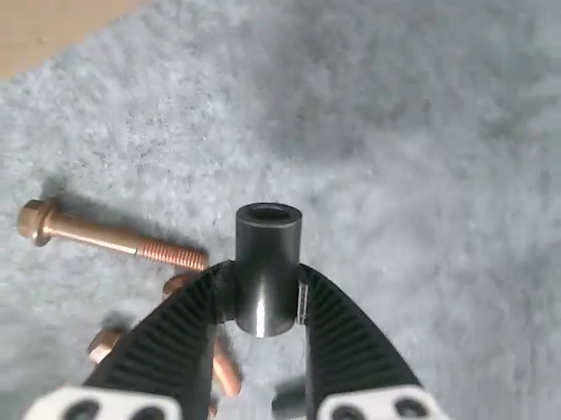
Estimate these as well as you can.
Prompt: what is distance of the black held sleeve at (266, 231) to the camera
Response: I'd say 106 millimetres.

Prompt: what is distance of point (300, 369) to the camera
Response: I'd say 204 millimetres.

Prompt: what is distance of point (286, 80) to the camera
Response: I'd say 145 millimetres.

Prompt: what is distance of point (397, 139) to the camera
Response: I'd say 153 millimetres.

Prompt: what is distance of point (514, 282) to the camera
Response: I'd say 179 millimetres.

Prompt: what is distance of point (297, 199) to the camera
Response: I'd say 165 millimetres.

